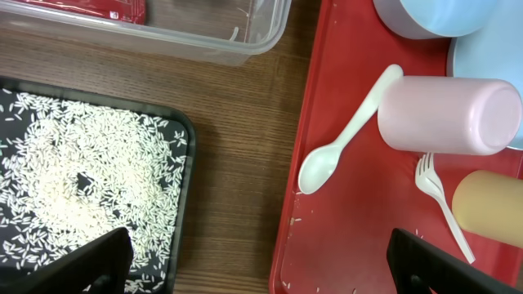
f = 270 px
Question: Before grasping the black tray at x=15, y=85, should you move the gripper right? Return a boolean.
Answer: False

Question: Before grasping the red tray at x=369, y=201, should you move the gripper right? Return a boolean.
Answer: True

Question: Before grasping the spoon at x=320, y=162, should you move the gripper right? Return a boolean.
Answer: True

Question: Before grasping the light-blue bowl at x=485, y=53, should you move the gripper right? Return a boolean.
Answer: True

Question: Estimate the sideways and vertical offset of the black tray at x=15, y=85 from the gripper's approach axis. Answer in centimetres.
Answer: It's 19.8 cm to the left and 2.4 cm up in the gripper's frame.

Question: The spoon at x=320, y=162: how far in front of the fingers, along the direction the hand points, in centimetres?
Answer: Roughly 15.8 cm ahead of the tips.

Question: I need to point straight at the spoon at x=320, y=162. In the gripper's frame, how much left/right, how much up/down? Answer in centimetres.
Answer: To line the gripper up with the spoon at x=320, y=162 in its own frame, it should move 5.8 cm to the right and 5.6 cm down.

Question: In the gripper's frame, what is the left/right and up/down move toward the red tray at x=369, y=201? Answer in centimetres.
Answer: To line the gripper up with the red tray at x=369, y=201 in its own frame, it should move 11.6 cm to the right and 10.4 cm down.

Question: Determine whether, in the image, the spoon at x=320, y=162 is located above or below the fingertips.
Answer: In the image, the spoon at x=320, y=162 is above the fingertips.

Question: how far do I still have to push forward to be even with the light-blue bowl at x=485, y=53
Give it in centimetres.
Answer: That'd be 23.3 cm.

